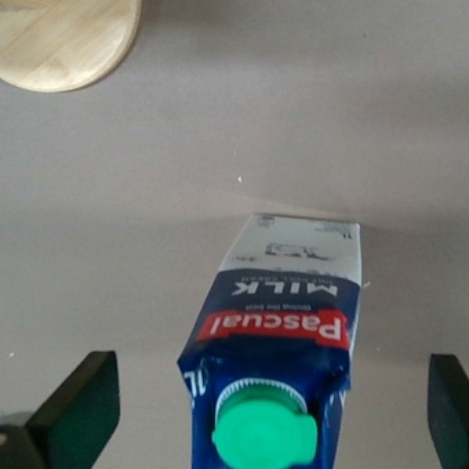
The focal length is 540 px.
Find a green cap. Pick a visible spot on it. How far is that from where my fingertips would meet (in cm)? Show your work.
Where the fingertips would meet: at (272, 386), depth ≈ 16.4 cm
Green cap: at (264, 436), depth ≈ 18.2 cm
Ahead = object depth - fingertip depth = 18.2 - 16.4 = 1.8 cm
Right of the fingertips ≈ -0.4 cm
Down from the fingertips ≈ 2.4 cm
Distance = sqrt(ahead^2 + right^2 + down^2) = sqrt(1.8^2 + (-0.4)^2 + 2.4^2) = 3.0 cm
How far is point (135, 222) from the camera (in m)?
0.377
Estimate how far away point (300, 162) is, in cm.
36.1
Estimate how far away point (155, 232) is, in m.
0.378
